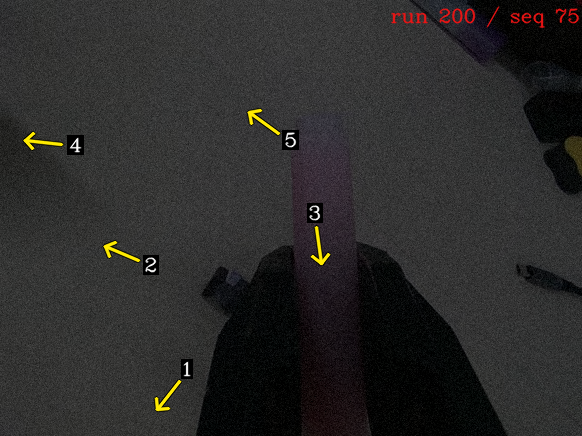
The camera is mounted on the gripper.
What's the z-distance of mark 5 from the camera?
221 mm
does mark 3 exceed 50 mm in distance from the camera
yep
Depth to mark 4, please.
173 mm
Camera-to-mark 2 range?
165 mm
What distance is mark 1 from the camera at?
145 mm
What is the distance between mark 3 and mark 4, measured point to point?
171 mm
